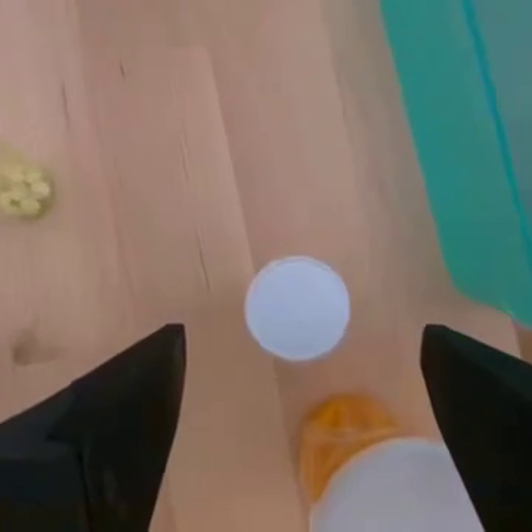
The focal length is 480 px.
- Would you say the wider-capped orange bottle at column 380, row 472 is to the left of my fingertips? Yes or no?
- no
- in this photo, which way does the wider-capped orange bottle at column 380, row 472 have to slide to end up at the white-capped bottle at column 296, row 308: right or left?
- left
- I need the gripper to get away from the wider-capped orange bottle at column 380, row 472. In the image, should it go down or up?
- up
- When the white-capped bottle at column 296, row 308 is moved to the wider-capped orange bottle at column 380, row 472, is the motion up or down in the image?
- down
